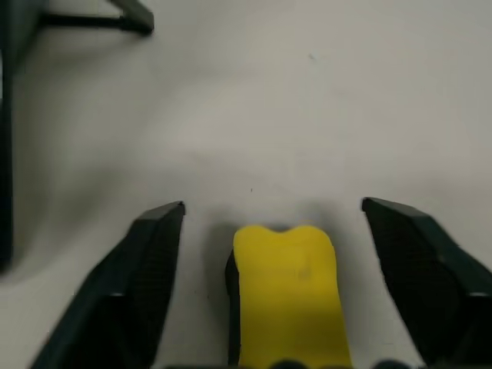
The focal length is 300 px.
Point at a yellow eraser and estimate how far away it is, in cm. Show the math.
Position in the image: (286, 288)
Edges: (230, 299), (339, 295)
Size in pixels = sqrt((339 - 230)**2 + (299 - 295)**2) = 109 px
True size ~ 3.6 cm
Depth = focal length * true size / size in pixels = 300 * 3.6 / 109 = 9.9 cm
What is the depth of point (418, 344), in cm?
7.3
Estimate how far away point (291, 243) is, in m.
0.107
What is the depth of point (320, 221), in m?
0.131
